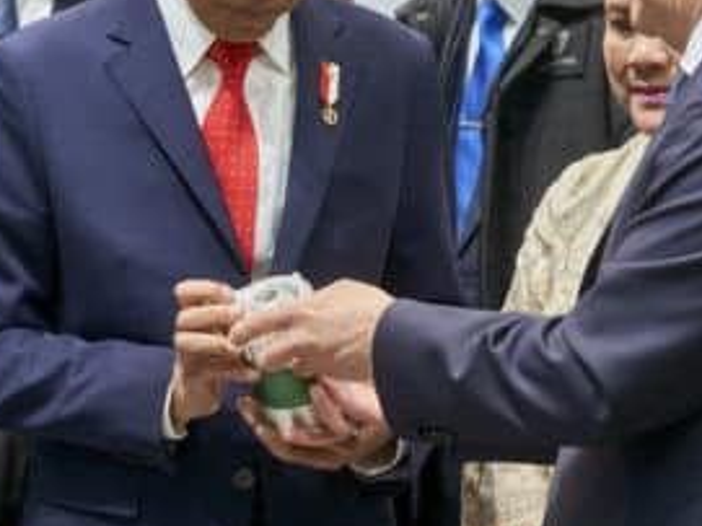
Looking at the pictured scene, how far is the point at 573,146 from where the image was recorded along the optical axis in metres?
4.19

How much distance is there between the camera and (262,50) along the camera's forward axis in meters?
2.90

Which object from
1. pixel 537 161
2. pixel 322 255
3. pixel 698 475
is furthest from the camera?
pixel 537 161

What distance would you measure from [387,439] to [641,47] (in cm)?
90

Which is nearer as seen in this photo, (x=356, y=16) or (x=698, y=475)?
(x=698, y=475)

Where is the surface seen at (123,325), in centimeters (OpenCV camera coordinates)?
(-27, 7, 281)

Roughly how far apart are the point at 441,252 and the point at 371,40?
0.93 feet

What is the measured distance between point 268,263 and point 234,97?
21 centimetres

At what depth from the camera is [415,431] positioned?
2.54 metres

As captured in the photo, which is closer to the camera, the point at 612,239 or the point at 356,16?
the point at 612,239

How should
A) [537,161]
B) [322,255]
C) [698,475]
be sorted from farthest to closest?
[537,161]
[322,255]
[698,475]

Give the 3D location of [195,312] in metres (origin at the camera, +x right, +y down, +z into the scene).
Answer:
(-0.17, 0.05, 2.61)

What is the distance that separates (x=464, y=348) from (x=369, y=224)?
0.42 meters

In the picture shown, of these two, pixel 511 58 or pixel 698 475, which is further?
pixel 511 58

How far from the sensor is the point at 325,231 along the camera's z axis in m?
2.84

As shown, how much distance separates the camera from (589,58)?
4231 mm

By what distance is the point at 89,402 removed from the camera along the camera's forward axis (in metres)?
2.72

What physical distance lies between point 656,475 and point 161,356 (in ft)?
2.05

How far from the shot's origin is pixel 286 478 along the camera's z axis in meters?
2.83

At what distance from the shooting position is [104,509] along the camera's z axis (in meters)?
2.80

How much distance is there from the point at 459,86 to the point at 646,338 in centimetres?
207

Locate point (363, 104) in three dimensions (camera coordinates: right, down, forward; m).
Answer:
(0.02, -0.20, 2.90)

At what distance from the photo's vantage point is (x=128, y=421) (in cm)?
271
